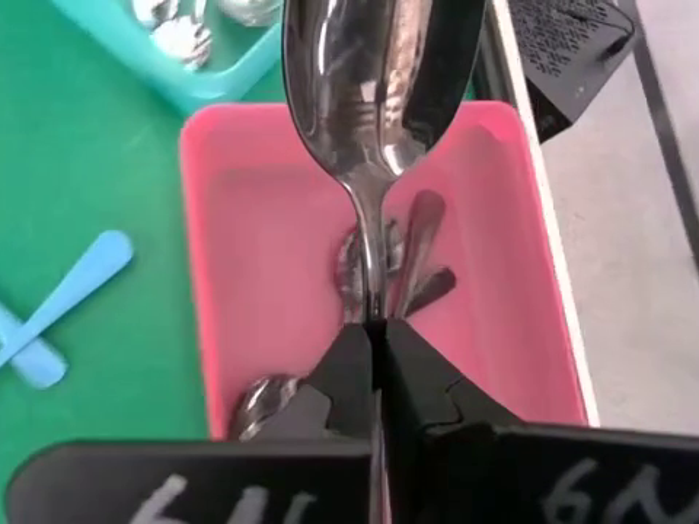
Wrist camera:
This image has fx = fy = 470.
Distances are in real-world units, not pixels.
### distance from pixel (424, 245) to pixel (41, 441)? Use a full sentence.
Going straight from pixel (424, 245) to pixel (41, 441) covers 24.4 cm.

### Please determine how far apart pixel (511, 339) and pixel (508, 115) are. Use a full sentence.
The real-world distance between pixel (511, 339) and pixel (508, 115) is approximately 13.4 cm.

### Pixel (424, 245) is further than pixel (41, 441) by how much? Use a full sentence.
Pixel (424, 245) sits deeper in the scene than pixel (41, 441), by 7.9 cm.

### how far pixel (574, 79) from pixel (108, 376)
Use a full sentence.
The distance of pixel (574, 79) from pixel (108, 376) is about 78.6 cm.

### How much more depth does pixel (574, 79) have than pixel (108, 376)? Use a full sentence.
Relative to the camera, pixel (574, 79) is deeper than pixel (108, 376) by 51.6 cm.

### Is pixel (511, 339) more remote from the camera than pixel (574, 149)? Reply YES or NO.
NO.

